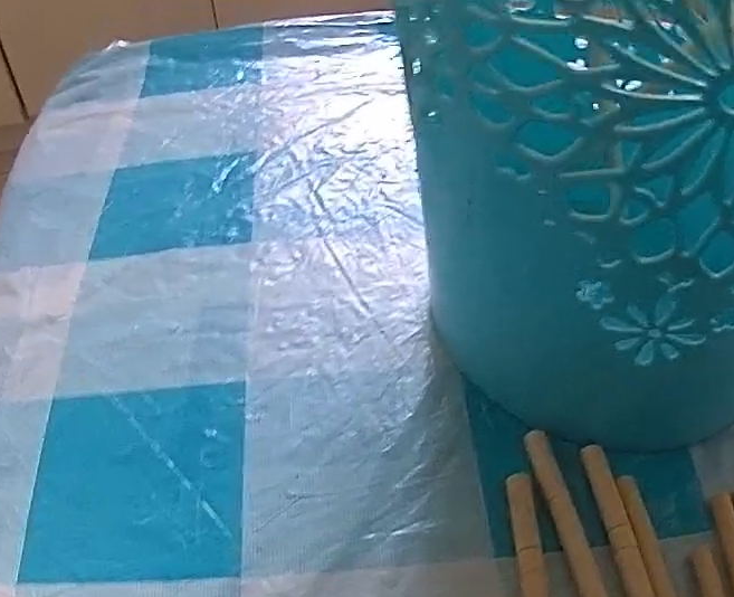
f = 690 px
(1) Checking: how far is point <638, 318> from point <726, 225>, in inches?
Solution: ~1.1in
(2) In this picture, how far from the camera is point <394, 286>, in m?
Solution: ~0.202m
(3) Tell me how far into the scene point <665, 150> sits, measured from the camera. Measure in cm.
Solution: ~9.8cm
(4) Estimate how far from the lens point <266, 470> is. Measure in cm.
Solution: ~15.9cm
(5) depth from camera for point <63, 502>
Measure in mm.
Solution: ~153mm
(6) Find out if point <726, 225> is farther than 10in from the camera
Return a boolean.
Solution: false
